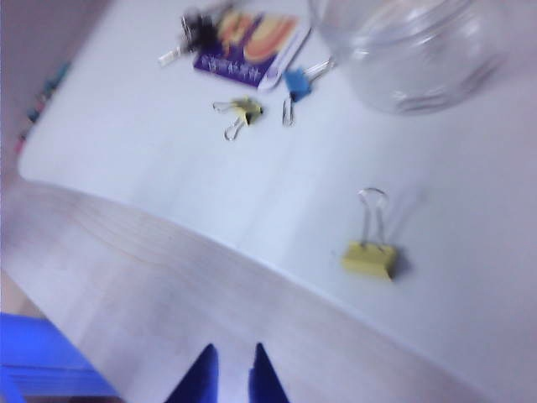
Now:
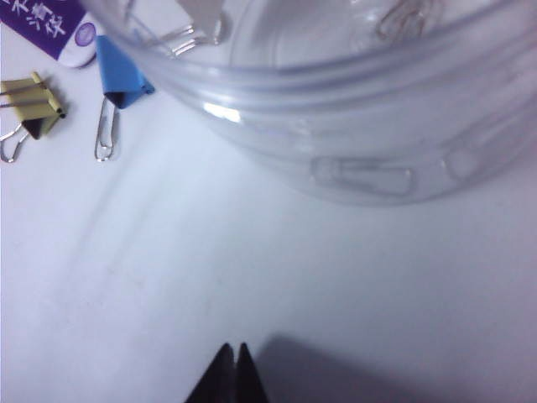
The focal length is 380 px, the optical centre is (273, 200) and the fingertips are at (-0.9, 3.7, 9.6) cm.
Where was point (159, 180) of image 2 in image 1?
[318, 129]
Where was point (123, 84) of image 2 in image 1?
[298, 87]
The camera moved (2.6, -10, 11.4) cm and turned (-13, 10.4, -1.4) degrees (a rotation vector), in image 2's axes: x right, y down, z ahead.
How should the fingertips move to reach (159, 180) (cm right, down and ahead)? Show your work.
In image 1: (318, 129)
Lens distortion: small
With the camera's turn undone = (318, 129) rotated by (13, -10.4, 1.4) degrees = (252, 35)
Disparity in y = 35 - 180 = -145 px
Pixels from centre = 35 - 200 = -165 px
Depth = (focal length * move down - pixels from centre * move ahead) / disparity = (380 * (-10) - (-165) * 11.4) / (-145) = (-3800 - (-1881)) / (-145) = -1919 / (-145) = 13.2 cm
Right of the camera = (x - centre x) * depth / focal length = (159 - 273) * 13.2 / 380 = -4.0 cm
Down from the camera = (y - centre y) * depth / focal length = (180 - 200) * 13.2 / 380 = -0.7 cm
Offset = (right, down, depth) - fingertips = (-4.0, -0.7, 13.2) - (-0.9, 3.7, 9.6) = (-3.1, -4.4, 3.6) cm
Would closing now pinch that exact spot? no
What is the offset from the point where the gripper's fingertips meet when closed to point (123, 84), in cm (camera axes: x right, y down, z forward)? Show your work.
In image 1: (298, 87)
Lens distortion: small
With the camera's turn undone = (298, 87) rotated by (13, -10.4, 1.4) degrees = (232, -17)
Disparity in x = 232 - 123 = 109 px
Pixels from centre = 232 - 273 = -41 px
Depth = (focal length * move right - pixels from centre * move ahead) / disparity = (380 * 2.6 - (-41) * 11.4) / 109 = (988 - (-467.4)) / 109 = 1455.4 / 109 = 13.4 cm
Right of the camera = (x - centre x) * depth / focal length = (123 - 273) * 13.4 / 380 = -5.3 cm
Down from the camera = (y - centre y) * depth / focal length = (84 - 200) * 13.4 / 380 = -4.1 cm
Offset = (right, down, depth) - fingertips = (-5.3, -4.1, 13.4) - (-0.9, 3.7, 9.6) = (-4.4, -7.8, 3.8) cm
Would closing now pinch that exact spot? no
